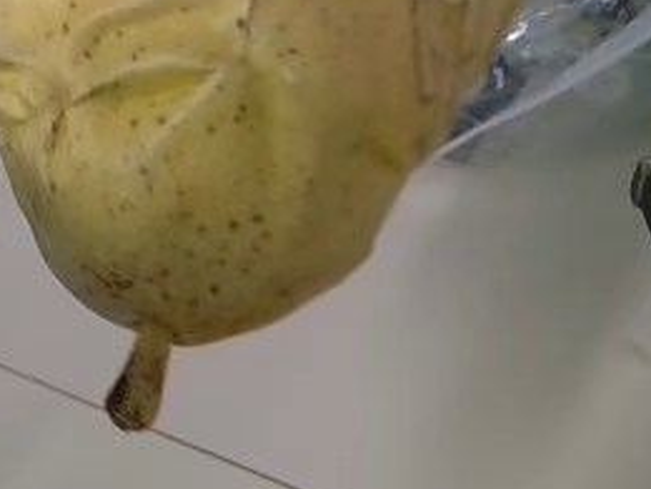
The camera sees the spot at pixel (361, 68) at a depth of 3.2 inches.
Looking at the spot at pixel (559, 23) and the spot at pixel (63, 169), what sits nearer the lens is the spot at pixel (63, 169).
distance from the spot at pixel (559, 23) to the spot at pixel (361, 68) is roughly 13.1 inches
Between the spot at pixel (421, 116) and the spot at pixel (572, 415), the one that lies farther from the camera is the spot at pixel (572, 415).
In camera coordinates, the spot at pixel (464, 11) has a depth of 3.7 inches.
